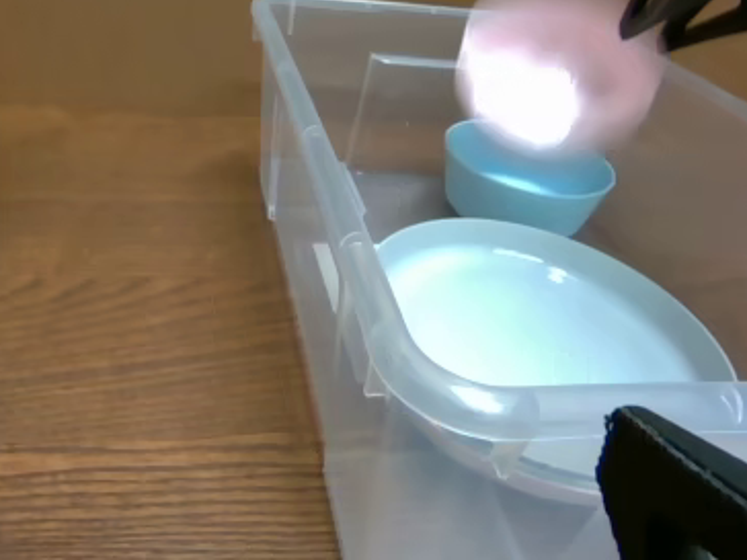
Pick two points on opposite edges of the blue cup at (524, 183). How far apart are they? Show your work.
Real span ≈ 9.8 cm
Opposite edges: (447, 161), (596, 205)
Span in pixels = √((596 - 447)² + (205 - 161)²) = 155 px
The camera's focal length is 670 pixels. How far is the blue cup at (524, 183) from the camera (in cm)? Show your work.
Depth = focal length · real span / span in pixels = 670 · 9.8 / 155 = 42.4 cm
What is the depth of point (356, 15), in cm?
48.4
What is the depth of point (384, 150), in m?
0.534
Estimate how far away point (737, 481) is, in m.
0.070
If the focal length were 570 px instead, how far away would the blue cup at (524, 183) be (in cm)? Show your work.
Depth = focal length · real span / span in pixels = 570 · 9.8 / 155 = 36.0 cm
